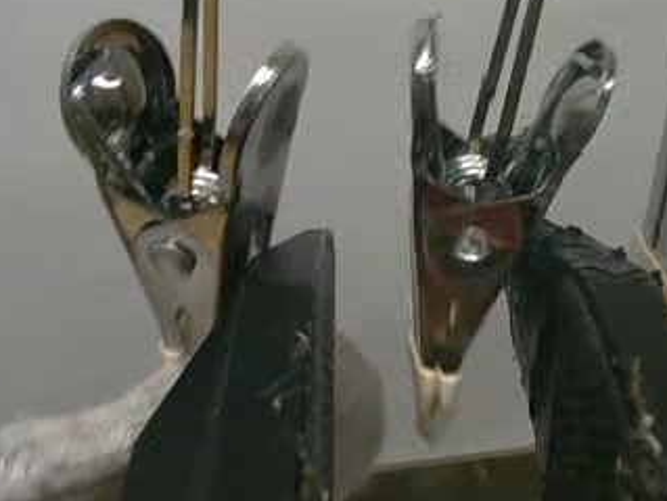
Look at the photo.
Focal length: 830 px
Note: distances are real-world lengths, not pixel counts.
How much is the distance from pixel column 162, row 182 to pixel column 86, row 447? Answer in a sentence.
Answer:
The distance of pixel column 162, row 182 from pixel column 86, row 447 is about 3.1 cm.
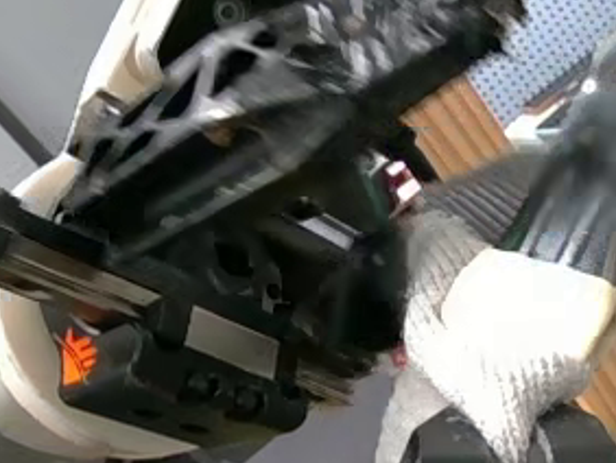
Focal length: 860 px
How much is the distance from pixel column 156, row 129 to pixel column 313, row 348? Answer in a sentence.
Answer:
The distance of pixel column 156, row 129 from pixel column 313, row 348 is about 5.1 cm.
